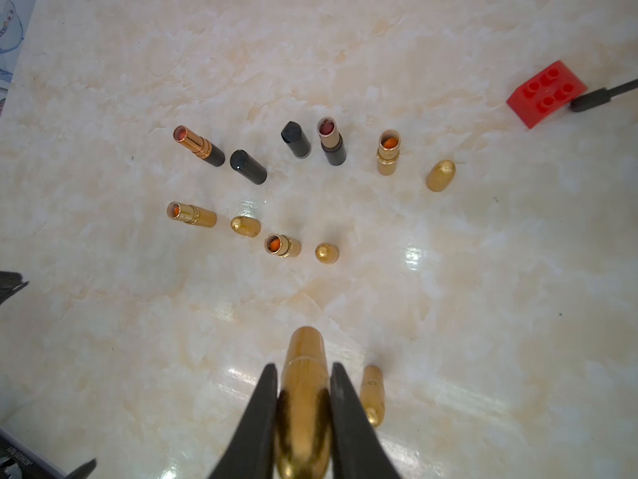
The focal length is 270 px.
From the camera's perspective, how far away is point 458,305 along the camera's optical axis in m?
0.24

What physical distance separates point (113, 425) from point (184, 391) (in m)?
0.10

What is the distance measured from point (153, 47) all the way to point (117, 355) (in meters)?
0.38

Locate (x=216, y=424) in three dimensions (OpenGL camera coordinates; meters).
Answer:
(-0.106, -0.177, -0.275)

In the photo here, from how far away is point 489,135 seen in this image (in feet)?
0.83

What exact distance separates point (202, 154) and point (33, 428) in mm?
390

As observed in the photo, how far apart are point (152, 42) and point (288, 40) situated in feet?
0.66

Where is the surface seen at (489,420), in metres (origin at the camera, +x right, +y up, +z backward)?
(0.138, -0.136, -0.231)

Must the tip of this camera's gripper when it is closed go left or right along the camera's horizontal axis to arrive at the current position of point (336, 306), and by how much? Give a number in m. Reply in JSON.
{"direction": "right", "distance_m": 0.021}

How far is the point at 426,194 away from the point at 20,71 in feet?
2.11

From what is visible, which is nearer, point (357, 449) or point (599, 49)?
point (357, 449)

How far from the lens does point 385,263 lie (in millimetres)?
258

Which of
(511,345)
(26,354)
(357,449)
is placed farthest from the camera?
(26,354)

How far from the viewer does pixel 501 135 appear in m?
0.25

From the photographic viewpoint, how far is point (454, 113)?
0.26 meters

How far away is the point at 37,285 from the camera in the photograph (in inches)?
13.61

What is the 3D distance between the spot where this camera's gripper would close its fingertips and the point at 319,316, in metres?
0.17

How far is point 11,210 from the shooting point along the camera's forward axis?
0.37 metres

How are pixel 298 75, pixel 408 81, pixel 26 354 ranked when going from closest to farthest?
pixel 408 81
pixel 298 75
pixel 26 354

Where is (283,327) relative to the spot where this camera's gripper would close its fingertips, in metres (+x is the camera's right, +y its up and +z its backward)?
(-0.032, -0.034, -0.175)

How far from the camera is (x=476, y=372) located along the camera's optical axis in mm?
236

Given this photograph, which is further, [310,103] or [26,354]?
[26,354]

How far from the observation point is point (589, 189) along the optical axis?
23.3cm

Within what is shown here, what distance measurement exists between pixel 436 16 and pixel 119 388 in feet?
1.69

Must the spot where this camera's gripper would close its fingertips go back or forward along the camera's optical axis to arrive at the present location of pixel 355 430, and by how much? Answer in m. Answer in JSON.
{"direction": "back", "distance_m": 0.028}

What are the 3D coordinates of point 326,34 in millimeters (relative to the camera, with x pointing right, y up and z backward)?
(8, 215, -295)

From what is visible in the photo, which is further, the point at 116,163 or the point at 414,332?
the point at 116,163
